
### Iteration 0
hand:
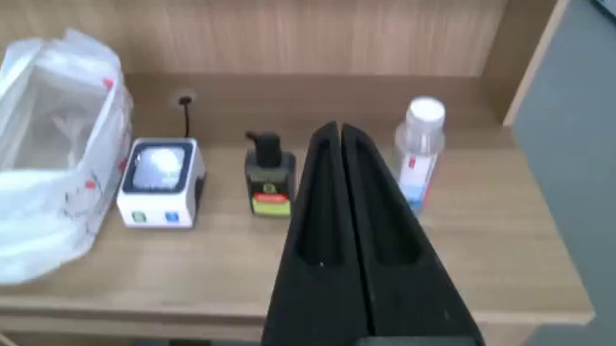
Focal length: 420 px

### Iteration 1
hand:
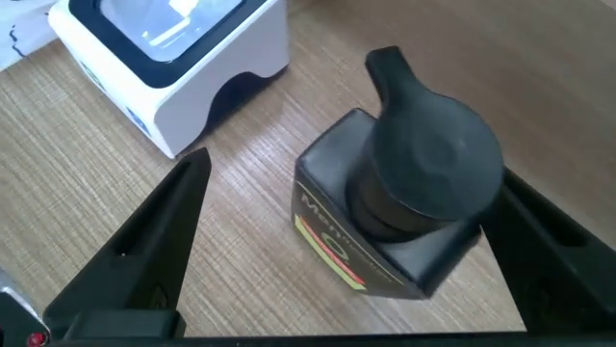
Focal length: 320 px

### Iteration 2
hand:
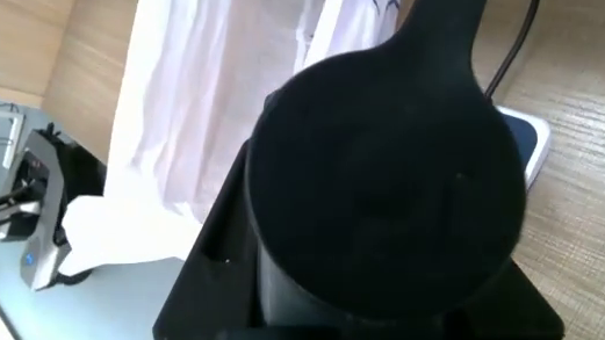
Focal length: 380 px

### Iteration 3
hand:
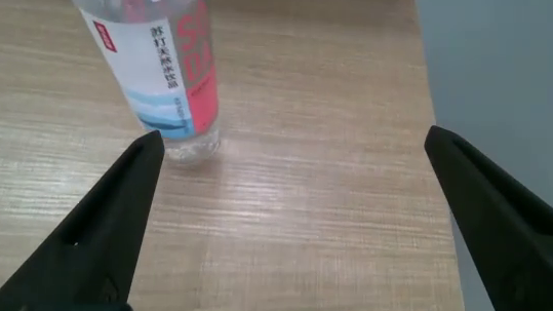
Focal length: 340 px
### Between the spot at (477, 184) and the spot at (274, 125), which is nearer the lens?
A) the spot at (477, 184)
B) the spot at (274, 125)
A

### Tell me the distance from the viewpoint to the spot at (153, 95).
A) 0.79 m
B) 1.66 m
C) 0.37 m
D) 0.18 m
D

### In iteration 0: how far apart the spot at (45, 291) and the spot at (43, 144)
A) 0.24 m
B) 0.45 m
A

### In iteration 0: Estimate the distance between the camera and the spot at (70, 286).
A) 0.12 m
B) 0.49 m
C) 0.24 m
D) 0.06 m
B

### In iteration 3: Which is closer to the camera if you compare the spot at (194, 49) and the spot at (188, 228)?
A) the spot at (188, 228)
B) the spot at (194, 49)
B

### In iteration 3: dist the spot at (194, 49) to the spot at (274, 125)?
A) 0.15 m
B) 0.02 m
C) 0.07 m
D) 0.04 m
A

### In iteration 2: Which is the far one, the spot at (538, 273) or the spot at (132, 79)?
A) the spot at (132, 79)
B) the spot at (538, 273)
A

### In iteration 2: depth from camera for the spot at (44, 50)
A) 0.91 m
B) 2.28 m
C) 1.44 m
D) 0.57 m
D

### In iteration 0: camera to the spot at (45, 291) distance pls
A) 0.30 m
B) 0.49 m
B

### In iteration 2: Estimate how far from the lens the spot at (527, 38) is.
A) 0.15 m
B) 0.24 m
B

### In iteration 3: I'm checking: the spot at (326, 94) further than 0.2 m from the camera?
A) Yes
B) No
A

